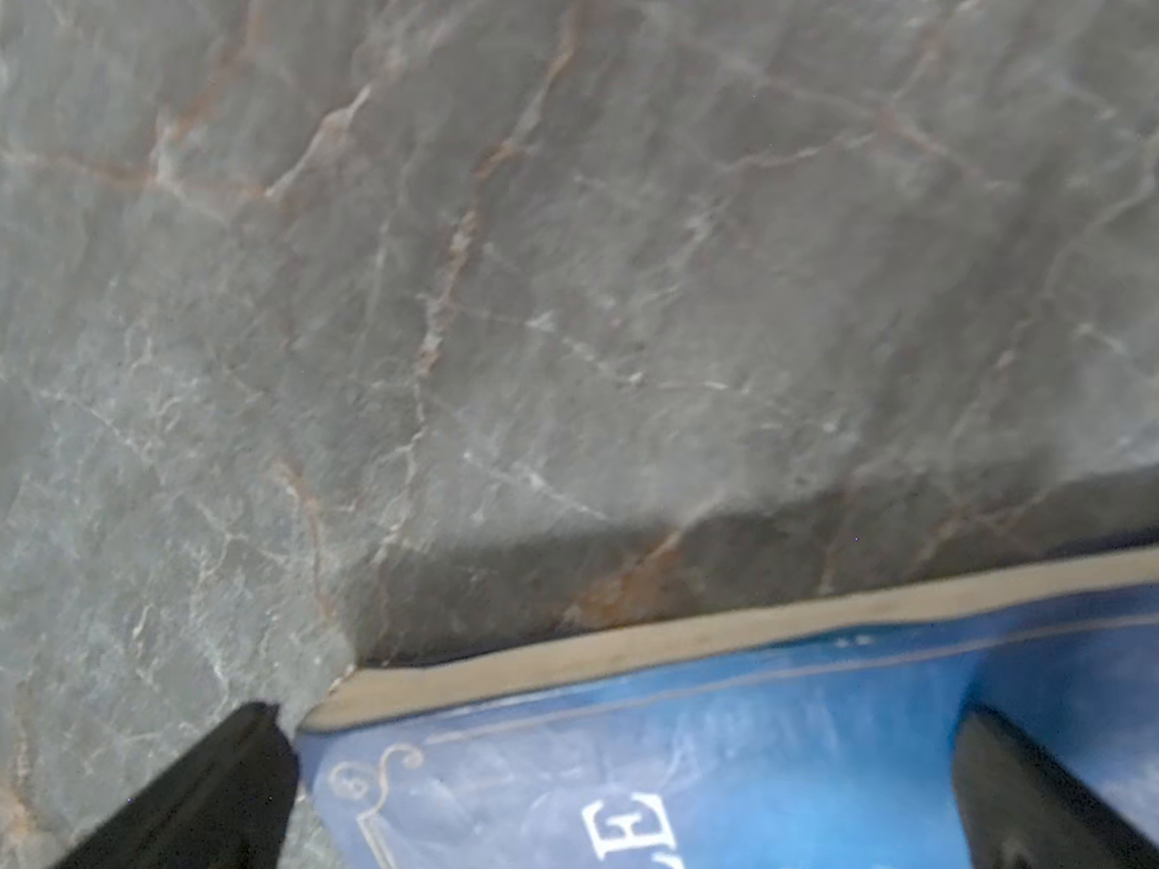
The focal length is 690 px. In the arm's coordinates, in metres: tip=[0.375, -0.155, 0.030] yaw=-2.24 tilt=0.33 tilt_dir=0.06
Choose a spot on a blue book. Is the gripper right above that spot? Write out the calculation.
Blue book: pixel (744, 793)
Spot straight below the gripper: (624, 712)
Gap right in the picture ≈ 0.017 m
Gap up in the picture ≈ -0.012 m
Picture right, in the arm's axes = (cos(yaw), sin(yaw)) = (cos(-2.24), sin(-2.24)) = (-0.620, -0.784)
Picture up, in the arm's axes = (-sin(yaw), cos(yaw)) = (0.784, -0.620)
Move = gap right × picture right + gap up × picture up = 0.017 × (-0.620, -0.784) + (-0.012) × (0.784, -0.620) = (-0.020, -0.006) m
New position = tip + move = (0.375, -0.155) + (-0.020, -0.006) = (0.355, -0.161) m
Length of the move = √((-0.020)² + (-0.006)²) = 0.021 m
Lined up (within 0.02 m)? 0.021 ≥ 0.02, so no
